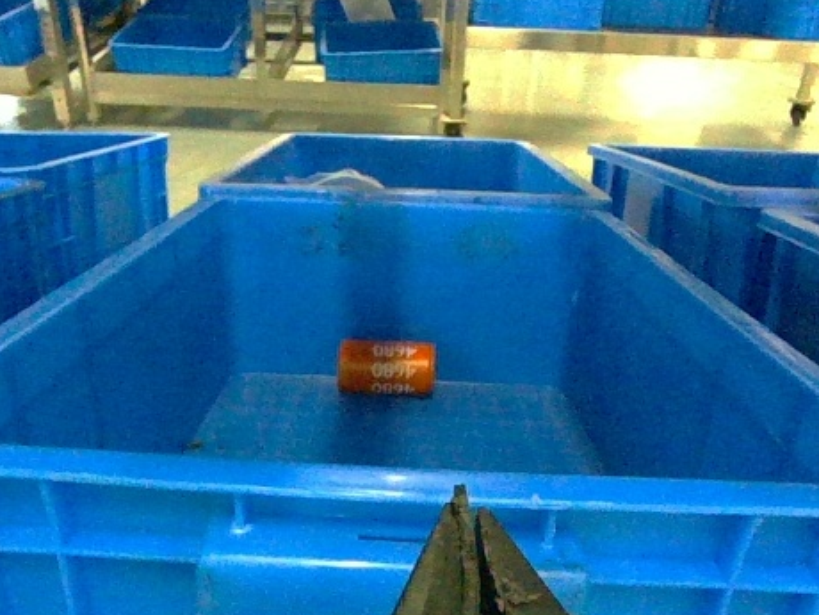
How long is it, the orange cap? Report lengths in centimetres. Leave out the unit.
7.7

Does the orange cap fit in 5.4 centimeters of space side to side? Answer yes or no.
Yes

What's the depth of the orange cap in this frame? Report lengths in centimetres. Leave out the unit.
57.2

